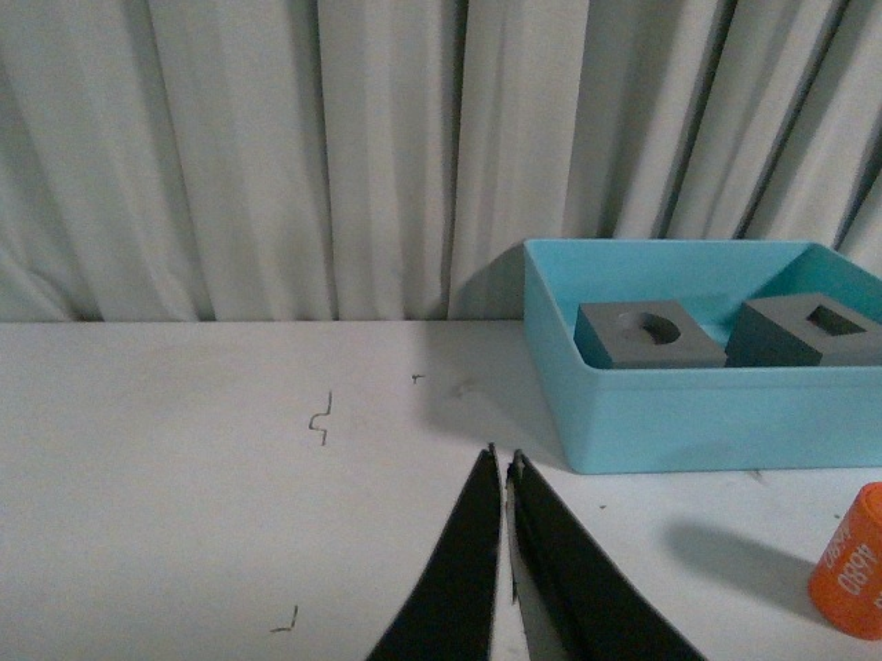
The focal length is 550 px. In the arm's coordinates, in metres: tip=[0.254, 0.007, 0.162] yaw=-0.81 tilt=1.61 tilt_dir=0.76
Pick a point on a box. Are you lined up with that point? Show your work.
Box: pixel (689, 415)
Going straight down, the gripper lands: below the picture
Error right in the picture ≈ 0.175 m
Error up in the picture ≈ 0.236 m
Picture right, in the arm's axes = (cos(yaw), sin(yaw)) = (cos(-0.81), sin(-0.81)) = (0.689, -0.724)
Picture up, in the arm's axes = (-sin(yaw), cos(yaw)) = (0.724, 0.689)
Move = error right · picture right + error up · picture up = 0.175 · (0.689, -0.724) + 0.236 · (0.724, 0.689) = (0.291, 0.036) m
New position = tip + move = (0.254, 0.007) + (0.291, 0.036) = (0.545, 0.043) m
Distance to move = √(0.291² + 0.036²) = 0.293 m
Lined up (within 0.02 m)? 0.293 ≥ 0.02, so no
